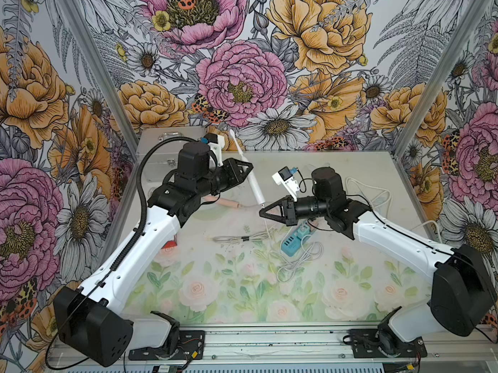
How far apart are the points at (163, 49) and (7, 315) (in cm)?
84.1
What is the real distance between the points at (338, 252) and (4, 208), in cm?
92.7
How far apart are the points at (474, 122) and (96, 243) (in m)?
1.304
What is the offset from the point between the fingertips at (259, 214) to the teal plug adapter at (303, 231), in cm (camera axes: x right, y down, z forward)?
14.5, 7.9, 15.8
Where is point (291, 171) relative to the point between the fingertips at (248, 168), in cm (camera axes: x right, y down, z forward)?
11.2, 1.0, -3.8
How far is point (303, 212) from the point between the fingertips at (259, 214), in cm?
12.3
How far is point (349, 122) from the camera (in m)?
1.157
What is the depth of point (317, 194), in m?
0.665
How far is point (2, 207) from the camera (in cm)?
60.2
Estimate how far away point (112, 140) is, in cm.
106.7
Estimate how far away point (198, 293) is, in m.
0.852
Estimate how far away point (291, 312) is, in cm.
82.1
